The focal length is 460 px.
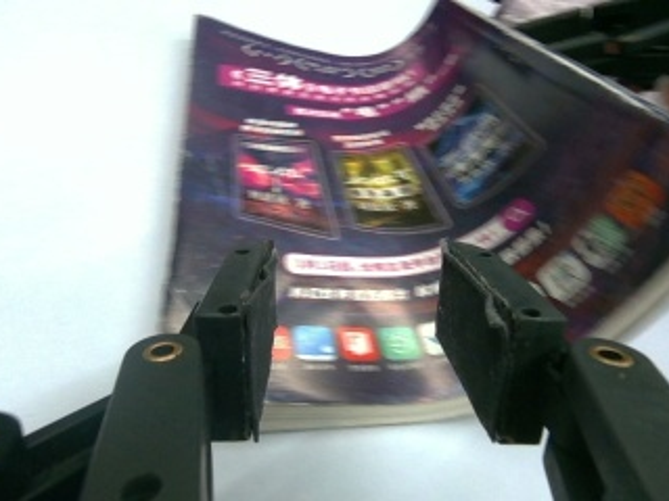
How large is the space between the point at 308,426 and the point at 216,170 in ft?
0.366

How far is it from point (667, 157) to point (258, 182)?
0.470 feet

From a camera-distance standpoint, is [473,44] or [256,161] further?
[473,44]

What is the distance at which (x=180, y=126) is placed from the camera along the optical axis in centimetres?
22.6

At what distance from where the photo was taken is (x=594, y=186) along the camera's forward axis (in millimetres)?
158

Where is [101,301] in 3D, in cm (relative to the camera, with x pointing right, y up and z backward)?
(-7.7, -1.7, -14.6)

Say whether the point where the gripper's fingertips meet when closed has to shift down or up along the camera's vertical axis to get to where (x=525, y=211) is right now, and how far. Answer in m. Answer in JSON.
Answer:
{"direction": "up", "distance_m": 0.023}

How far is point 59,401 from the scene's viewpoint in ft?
0.398

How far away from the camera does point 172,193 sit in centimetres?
19.0

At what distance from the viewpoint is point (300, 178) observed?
0.206 metres

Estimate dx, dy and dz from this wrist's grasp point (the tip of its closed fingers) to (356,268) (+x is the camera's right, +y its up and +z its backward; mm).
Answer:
(4, 1, -68)

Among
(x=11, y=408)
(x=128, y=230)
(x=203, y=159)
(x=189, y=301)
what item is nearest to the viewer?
(x=11, y=408)

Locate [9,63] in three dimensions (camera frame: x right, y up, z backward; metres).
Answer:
(-0.171, 0.098, -0.229)

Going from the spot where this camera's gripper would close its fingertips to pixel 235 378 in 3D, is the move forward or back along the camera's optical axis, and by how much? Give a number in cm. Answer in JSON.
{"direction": "back", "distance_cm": 3.9}

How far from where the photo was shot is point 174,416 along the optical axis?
0.056m

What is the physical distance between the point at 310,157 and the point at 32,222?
12.0 centimetres

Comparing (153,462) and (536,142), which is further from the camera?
(536,142)

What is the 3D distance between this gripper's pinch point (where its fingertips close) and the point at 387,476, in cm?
6.1

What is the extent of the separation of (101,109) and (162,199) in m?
0.074

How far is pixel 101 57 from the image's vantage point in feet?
0.836

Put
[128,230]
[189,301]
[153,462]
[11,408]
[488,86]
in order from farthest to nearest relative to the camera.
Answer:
[488,86]
[128,230]
[189,301]
[11,408]
[153,462]

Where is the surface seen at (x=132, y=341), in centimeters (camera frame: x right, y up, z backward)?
(-6.3, -2.9, -13.9)

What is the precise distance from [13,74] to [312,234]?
0.181m

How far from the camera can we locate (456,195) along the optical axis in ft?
0.706

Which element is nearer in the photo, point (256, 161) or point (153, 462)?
point (153, 462)

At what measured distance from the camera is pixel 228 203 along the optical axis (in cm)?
18.0

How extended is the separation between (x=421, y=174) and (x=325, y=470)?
0.153m
